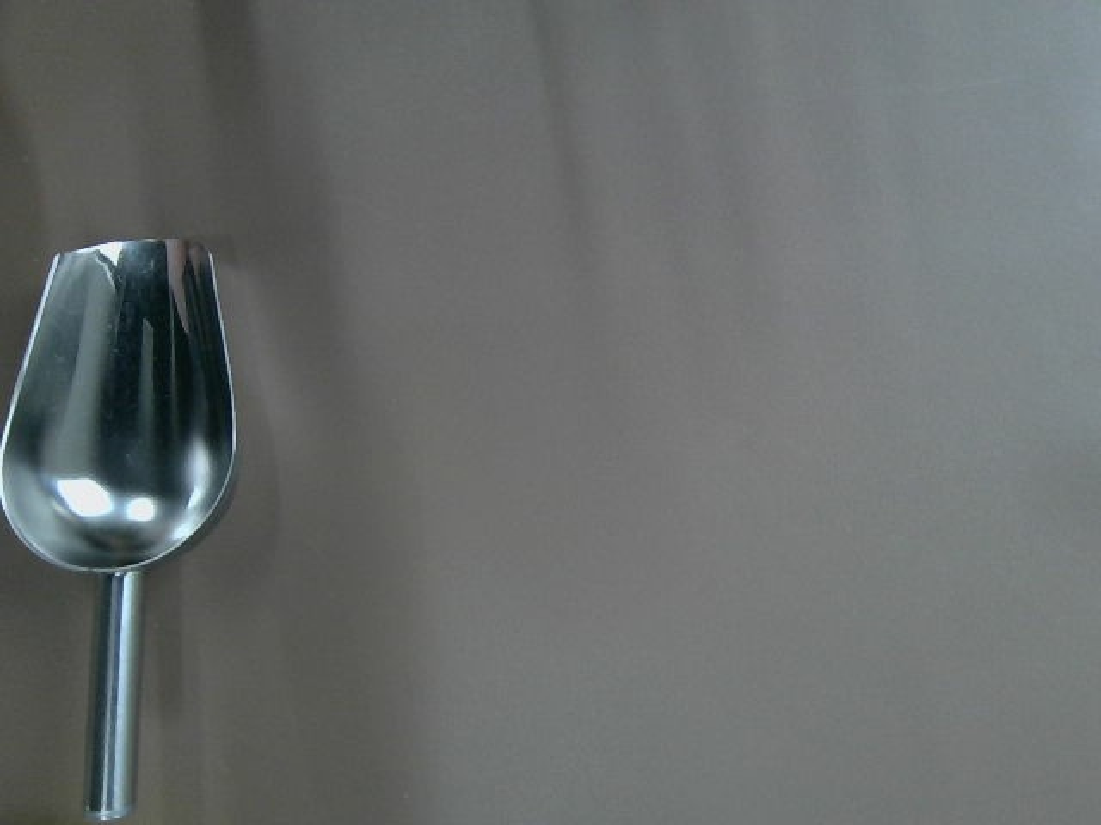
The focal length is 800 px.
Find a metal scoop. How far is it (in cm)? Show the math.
Position in the image: (119, 430)
Edge pixels: (12, 530), (205, 530)
Span in pixels = 205 − 12 = 193 px
True span ≈ 7.7 cm
Depth = focal length × true span / span in pixels = 800 × 7.7 / 193 = 31.9 cm
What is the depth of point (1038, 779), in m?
0.360
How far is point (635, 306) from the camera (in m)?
0.364
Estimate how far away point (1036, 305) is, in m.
0.363
